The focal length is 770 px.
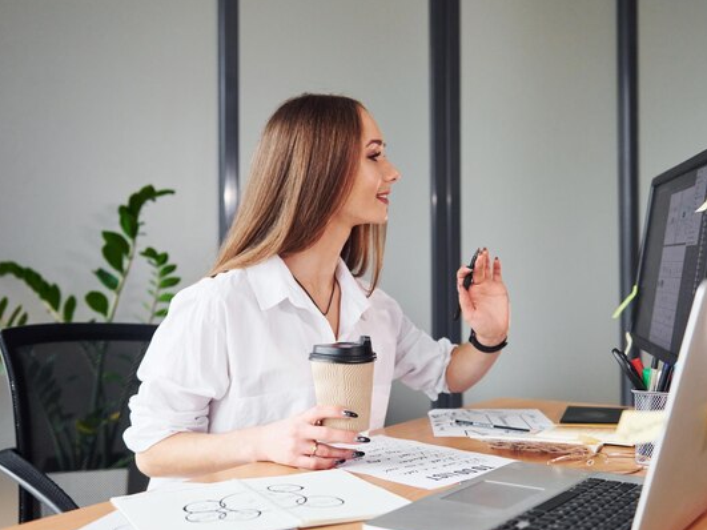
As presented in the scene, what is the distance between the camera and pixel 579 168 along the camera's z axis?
3.95 metres

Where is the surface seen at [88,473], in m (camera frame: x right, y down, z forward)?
(-0.55, 0.43, 1.58)

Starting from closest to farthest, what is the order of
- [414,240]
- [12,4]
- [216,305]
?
[216,305], [12,4], [414,240]

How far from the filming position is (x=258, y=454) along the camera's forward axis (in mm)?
1174

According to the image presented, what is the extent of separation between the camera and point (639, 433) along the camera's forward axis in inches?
30.2

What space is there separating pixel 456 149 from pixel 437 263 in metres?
0.56

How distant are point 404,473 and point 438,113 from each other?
2814mm

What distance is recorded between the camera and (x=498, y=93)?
12.6 feet

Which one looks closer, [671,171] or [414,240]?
[671,171]

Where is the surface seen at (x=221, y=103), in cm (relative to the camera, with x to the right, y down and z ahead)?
(-53, -65, 309)

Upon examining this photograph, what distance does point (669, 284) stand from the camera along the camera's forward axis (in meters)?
1.35

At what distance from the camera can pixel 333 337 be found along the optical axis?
5.16ft

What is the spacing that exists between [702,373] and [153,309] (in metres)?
2.34

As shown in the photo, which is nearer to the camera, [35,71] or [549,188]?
[35,71]

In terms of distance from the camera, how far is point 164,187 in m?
2.98

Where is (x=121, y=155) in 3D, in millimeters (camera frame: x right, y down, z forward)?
(-872, -413, 2886)

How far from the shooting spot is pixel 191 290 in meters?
1.47

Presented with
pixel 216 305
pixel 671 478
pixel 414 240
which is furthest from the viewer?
pixel 414 240

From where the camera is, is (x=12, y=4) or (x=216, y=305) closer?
(x=216, y=305)

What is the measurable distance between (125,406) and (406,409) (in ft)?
6.52

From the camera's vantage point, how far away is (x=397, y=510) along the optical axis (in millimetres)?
854

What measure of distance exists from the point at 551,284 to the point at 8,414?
2540 millimetres

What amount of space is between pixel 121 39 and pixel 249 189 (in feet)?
5.32
